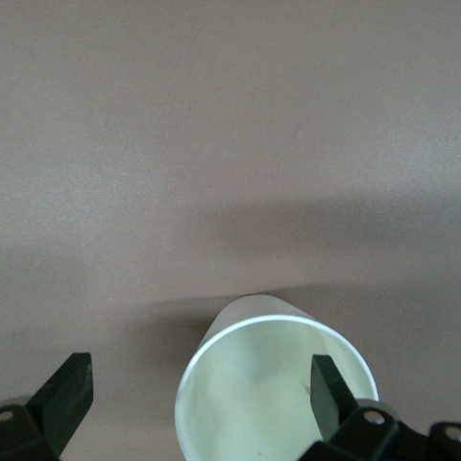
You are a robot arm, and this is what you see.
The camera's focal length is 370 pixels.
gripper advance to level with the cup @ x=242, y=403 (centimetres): 3.4
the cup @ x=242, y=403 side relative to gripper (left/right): right
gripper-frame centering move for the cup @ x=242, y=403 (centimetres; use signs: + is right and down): (2.0, 3.3)
